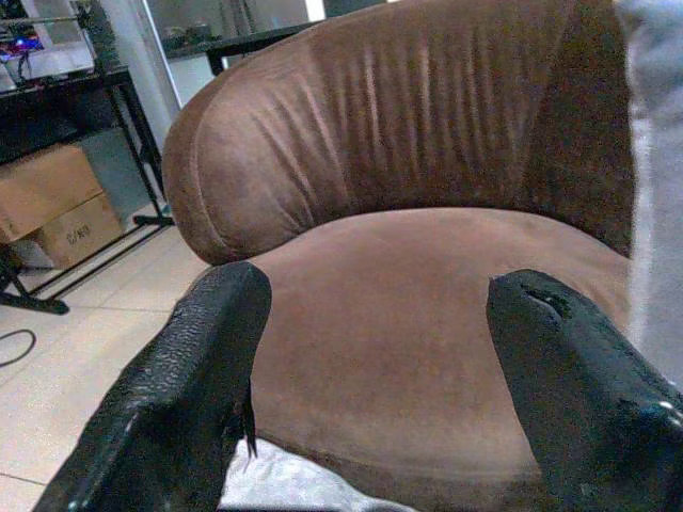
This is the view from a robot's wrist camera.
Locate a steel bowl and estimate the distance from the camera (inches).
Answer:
not found
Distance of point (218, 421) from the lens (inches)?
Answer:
2.8
